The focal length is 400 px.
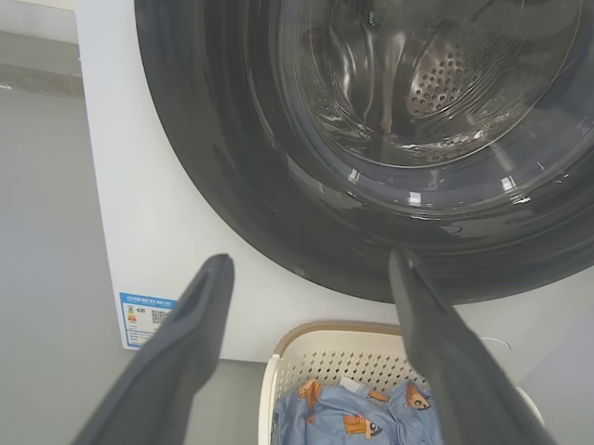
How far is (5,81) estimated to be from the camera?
1022 millimetres

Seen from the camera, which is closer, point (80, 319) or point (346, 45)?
point (346, 45)

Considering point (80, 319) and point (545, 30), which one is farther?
point (80, 319)

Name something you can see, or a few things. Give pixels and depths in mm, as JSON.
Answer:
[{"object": "drum", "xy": [443, 71], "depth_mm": 339}]

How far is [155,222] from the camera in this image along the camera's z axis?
15.82 inches

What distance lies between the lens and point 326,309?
1.578 ft

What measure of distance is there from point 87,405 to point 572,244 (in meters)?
0.553

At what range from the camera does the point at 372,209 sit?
37.5cm

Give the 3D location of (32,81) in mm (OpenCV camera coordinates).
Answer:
(-681, -363, 1020)

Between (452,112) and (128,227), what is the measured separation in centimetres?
33.7

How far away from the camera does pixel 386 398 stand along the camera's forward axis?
50.9 centimetres

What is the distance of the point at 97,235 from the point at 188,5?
550mm

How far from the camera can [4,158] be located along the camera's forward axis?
82.4 centimetres

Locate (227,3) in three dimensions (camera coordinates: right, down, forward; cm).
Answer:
(-4.7, -14.7, 25.8)

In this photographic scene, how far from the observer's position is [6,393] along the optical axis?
495 millimetres

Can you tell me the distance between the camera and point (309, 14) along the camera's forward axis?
288 mm

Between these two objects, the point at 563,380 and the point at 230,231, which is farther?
the point at 563,380

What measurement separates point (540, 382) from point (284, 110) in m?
0.612
